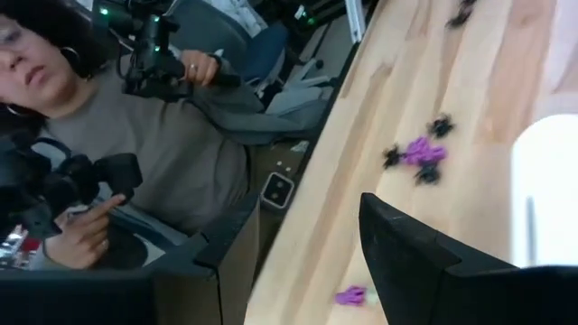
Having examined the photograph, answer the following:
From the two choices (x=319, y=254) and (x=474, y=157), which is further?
(x=319, y=254)

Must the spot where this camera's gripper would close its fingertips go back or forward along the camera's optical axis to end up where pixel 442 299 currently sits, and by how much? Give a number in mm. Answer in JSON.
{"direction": "back", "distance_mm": 49}

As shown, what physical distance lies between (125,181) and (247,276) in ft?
1.256

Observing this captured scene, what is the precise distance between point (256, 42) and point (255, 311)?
221.3 centimetres

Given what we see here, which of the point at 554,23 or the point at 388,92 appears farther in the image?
the point at 388,92

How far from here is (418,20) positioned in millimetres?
437

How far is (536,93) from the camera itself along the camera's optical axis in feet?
0.853

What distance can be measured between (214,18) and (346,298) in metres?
2.283

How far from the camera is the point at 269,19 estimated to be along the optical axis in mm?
2417

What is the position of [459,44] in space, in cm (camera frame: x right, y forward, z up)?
(20.9, 35.4, 14.1)

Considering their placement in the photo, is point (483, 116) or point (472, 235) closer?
point (472, 235)

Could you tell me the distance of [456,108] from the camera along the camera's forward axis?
31.4cm

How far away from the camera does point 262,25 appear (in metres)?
2.407

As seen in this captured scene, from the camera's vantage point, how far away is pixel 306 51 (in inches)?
114.13

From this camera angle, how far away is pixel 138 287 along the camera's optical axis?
0.034 m

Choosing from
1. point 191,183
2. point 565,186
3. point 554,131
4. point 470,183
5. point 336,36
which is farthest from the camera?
point 336,36

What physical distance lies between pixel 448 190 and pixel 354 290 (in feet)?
0.433

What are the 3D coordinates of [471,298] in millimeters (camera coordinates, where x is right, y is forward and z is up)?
(33, 52, -25)

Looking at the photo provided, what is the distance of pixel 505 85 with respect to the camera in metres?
0.286

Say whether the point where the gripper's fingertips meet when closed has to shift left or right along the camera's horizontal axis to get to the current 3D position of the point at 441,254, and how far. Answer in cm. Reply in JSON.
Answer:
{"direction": "right", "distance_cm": 2.3}

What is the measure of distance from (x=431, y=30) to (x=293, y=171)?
0.923 ft

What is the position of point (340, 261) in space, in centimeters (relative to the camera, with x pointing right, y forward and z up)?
(6.0, 32.6, -11.2)

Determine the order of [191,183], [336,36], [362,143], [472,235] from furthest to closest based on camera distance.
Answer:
[336,36], [191,183], [362,143], [472,235]

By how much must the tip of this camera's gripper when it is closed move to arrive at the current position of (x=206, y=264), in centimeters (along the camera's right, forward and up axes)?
(-2.7, -5.0, -0.3)

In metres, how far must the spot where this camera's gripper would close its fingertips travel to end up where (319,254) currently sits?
0.265

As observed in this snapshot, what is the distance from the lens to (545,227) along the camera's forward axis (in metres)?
0.173
